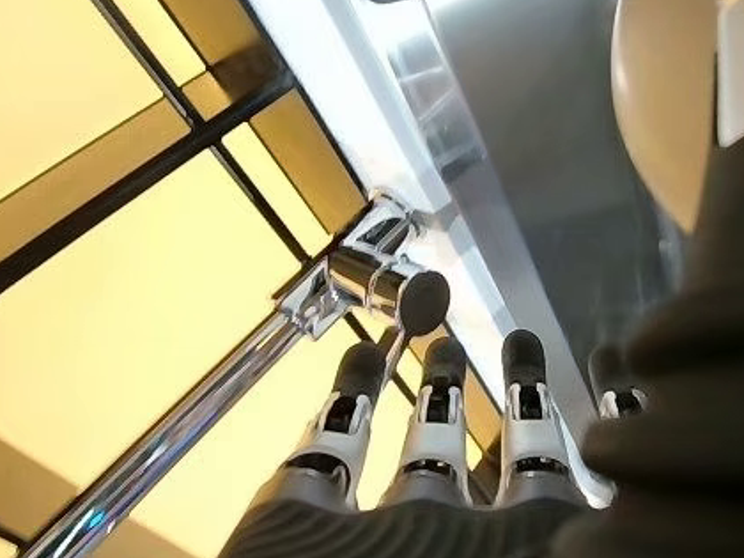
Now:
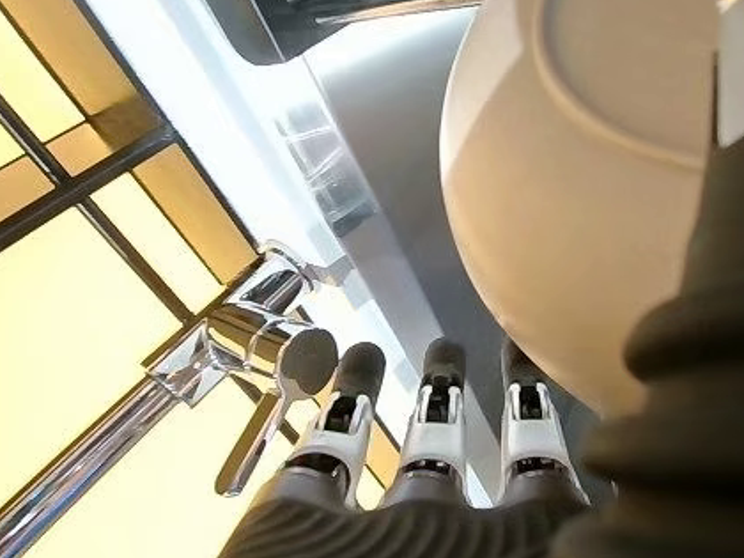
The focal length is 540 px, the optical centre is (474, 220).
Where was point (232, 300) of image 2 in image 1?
[347, 243]
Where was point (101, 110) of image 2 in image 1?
[221, 59]
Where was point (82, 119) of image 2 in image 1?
[204, 68]
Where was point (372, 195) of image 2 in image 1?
[481, 140]
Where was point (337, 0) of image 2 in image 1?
out of view
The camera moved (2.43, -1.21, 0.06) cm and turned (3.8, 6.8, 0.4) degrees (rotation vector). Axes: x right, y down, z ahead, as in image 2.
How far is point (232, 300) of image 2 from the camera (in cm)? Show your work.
In image 1: (347, 243)
Lens distortion: small
Without the rotation = (347, 243) rotated by (-3.8, -6.8, -0.4) degrees = (276, 282)
Shift in x = 276 - 232 = 44 px
Pixels from centre = 276 - 474 = -198 px
Depth = (focal length * move right - pixels from centre * move ahead) / shift = (540 * 2.43 - (-198) * 0.06) / 44 = (1312.2 - (-11.88)) / 44 = 1324.08 / 44 = 30.1 cm
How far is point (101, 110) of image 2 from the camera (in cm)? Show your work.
In image 1: (221, 59)
Lens distortion: small
Without the rotation = (221, 59) rotated by (-3.8, -6.8, -0.4) degrees = (142, 90)
Shift in x = 142 - 101 = 41 px
Pixels from centre = 142 - 474 = -332 px
Depth = (focal length * move right - pixels from centre * move ahead) / shift = (540 * 2.43 - (-332) * 0.06) / 41 = (1312.2 - (-19.92)) / 41 = 1332.12 / 41 = 32.5 cm
